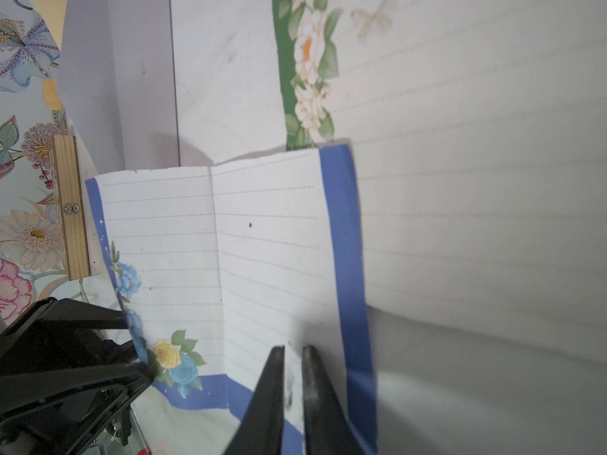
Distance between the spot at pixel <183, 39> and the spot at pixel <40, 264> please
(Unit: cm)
About 70.1 centimeters.
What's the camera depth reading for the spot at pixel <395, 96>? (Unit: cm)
About 6.0 centimeters.
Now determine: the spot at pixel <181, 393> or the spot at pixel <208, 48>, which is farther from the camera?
The spot at pixel <181, 393>.
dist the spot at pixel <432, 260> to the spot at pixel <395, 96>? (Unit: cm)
About 3.8 centimeters.
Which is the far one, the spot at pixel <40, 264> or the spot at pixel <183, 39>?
The spot at pixel <40, 264>.
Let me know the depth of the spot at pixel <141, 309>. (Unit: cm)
About 12.8 centimeters.
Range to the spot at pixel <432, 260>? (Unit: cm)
About 6.2 centimeters.
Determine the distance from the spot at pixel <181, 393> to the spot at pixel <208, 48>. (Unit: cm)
About 15.8 centimeters.
